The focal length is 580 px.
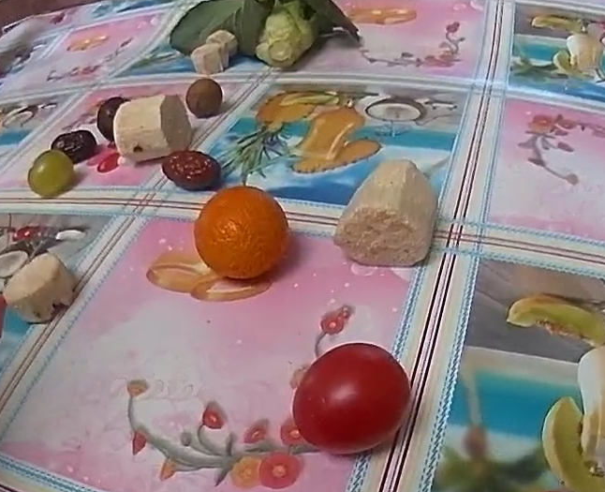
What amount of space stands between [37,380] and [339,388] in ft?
0.392

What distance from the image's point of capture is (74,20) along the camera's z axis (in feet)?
1.917

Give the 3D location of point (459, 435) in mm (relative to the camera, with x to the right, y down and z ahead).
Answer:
(45, 53, 155)

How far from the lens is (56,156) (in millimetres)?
288

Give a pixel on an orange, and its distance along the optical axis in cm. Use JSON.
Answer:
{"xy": [241, 231], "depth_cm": 20.3}

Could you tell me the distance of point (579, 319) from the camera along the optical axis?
7.21 inches

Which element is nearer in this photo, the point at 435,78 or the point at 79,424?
the point at 79,424

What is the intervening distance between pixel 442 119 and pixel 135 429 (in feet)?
0.727

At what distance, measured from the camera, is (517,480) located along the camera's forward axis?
0.141 meters

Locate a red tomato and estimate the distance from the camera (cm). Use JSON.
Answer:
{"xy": [351, 398], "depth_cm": 14.3}

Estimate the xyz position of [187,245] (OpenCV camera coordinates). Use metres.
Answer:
(-0.048, -0.001, 0.240)

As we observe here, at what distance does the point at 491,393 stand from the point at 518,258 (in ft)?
0.214

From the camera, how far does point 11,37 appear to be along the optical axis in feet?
2.041

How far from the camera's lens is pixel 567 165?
0.257 m

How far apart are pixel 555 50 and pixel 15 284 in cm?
36.2

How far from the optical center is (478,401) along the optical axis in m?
0.163

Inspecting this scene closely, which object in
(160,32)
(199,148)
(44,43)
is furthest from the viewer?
(44,43)

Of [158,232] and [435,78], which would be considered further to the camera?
[435,78]

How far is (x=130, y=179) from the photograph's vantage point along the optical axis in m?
0.291

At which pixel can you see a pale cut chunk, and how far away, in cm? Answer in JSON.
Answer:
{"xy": [386, 216], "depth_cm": 19.7}
